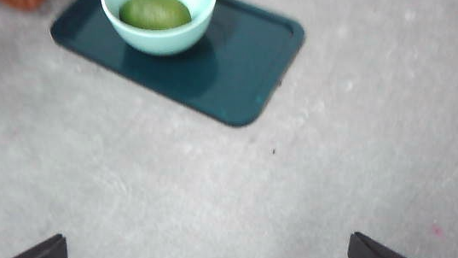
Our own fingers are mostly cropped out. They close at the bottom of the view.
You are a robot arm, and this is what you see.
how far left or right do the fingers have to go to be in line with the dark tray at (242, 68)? 1.5 inches right
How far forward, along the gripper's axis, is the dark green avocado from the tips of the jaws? 12.7 inches
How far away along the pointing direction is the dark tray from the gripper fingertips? 12.9 inches
